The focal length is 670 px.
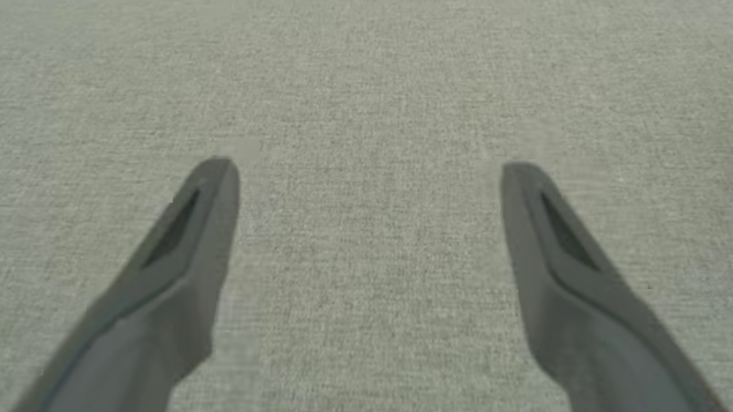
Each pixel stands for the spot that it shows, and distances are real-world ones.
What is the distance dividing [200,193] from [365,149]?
0.158m

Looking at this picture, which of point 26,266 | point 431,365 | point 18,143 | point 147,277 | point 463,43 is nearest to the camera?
point 147,277

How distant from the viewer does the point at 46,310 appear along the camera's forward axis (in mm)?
205

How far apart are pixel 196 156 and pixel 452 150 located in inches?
3.82

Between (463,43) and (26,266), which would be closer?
(26,266)

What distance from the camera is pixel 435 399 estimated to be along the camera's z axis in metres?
0.184

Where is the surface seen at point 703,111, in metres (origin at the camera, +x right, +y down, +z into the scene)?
(0.136, -0.038, 0.270)

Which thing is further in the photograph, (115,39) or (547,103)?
(115,39)

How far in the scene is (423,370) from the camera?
19.0 cm

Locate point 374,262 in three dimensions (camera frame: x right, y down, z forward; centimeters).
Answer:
(0.3, 1.8, 21.5)

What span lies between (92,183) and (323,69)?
0.359 ft

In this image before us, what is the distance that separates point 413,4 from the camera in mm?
349

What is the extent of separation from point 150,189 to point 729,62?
254 mm

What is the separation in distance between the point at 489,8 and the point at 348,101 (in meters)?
0.117

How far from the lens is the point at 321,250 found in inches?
8.61

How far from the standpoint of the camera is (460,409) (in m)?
0.182

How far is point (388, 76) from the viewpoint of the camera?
11.37 inches

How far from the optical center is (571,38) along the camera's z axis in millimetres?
313

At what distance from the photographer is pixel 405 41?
0.313 metres

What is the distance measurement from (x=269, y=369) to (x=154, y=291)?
115 mm

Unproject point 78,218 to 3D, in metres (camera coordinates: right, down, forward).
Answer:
(-0.100, 0.004, 0.230)

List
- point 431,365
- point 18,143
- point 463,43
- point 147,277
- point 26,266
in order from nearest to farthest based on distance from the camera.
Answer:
point 147,277, point 431,365, point 26,266, point 18,143, point 463,43

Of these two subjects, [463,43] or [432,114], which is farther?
[463,43]
